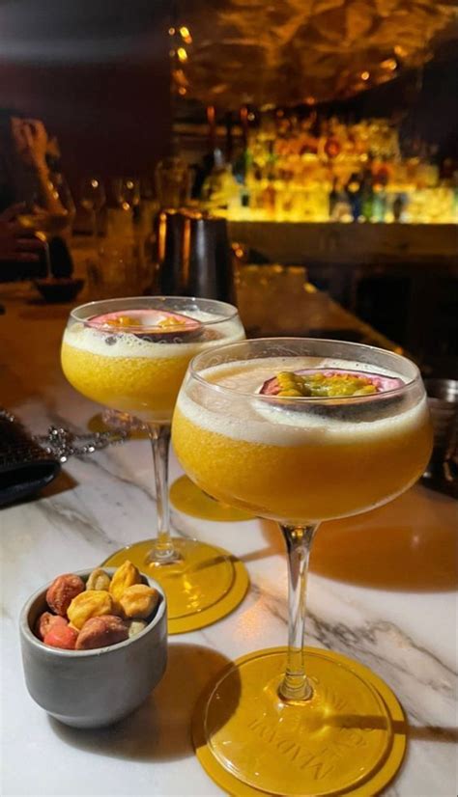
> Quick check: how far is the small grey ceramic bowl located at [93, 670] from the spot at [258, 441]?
Approximately 11.5 centimeters.
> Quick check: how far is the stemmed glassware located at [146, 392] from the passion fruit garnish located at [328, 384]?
Approximately 12.5 centimeters.
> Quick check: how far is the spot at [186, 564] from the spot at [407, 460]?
Approximately 18.4 centimeters.
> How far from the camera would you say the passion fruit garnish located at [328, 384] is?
The passion fruit garnish located at [328, 384] sits about 42.2 centimeters away.
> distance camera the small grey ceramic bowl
41.7 centimeters, roughly.
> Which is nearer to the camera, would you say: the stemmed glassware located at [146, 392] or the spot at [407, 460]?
Closer: the spot at [407, 460]
